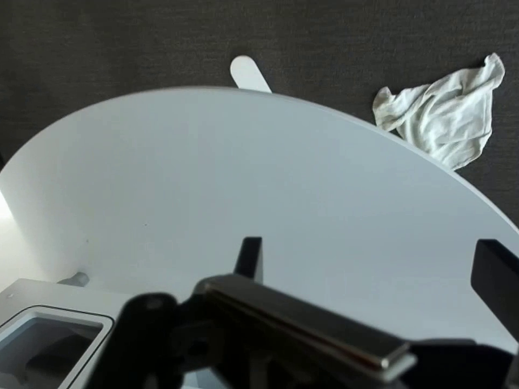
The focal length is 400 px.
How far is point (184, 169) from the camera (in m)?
0.488
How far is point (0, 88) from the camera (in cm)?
142.0
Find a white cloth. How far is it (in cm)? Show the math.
Location: (438, 114)
Edges: (435, 81), (462, 166)
Apparent size = √((462 − 435)² + (166 − 81)²) = 89 px
Physical size ≈ 26.0 cm
Distance from the camera = focal length × physical size / apparent size = 400 × 26.0 / 89 = 116.9 cm
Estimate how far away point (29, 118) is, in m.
1.451
